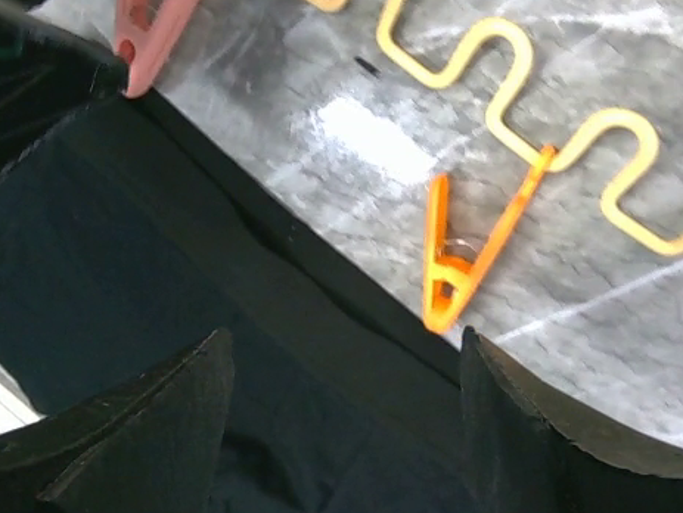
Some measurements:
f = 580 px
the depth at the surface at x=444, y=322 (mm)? 217 mm
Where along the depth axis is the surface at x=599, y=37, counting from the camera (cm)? 18.1 cm
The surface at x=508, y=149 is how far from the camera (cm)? 20.3 cm
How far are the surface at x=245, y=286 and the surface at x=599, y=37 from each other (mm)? 169 mm
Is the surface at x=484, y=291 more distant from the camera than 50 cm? no
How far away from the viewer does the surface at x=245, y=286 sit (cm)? 26.0 cm
